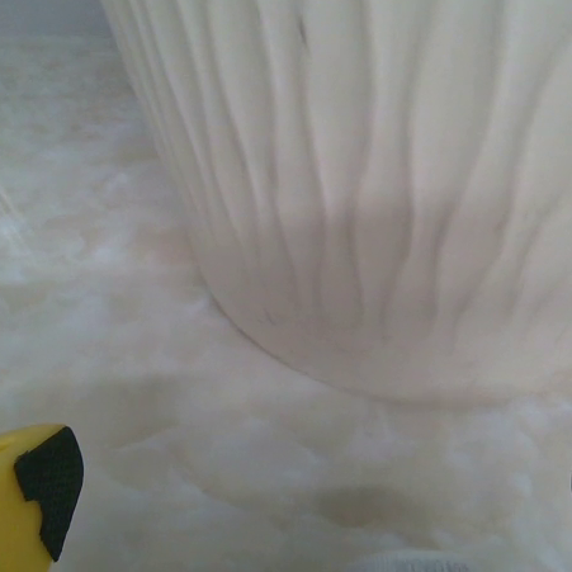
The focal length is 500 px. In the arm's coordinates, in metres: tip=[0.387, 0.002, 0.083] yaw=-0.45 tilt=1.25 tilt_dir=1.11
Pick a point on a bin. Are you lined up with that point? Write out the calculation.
Bin: at (433, 179)
Going straight down, the gripper lands at: (322, 566)
Offset right in the image ~ 0.020 m
Offset up in the image ~ 0.039 m
Image right, in the arm's axes = (cos(yaw), sin(yaw)) = (cos(-0.45), sin(-0.45)) = (0.900, -0.435)
Image up, in the arm's axes = (-sin(yaw), cos(yaw)) = (0.435, 0.900)
Move = offset right * image right + offset up * image up = 0.020 * (0.900, -0.435) + 0.039 * (0.435, 0.900) = (0.035, 0.026) m
New position = tip + move = (0.387, 0.002) + (0.035, 0.026) = (0.422, 0.028) m
Length of the move = sqrt(0.035**2 + 0.026**2) = 0.044 m
Lined up (within 0.02 m)? 0.044 >= 0.02, so no
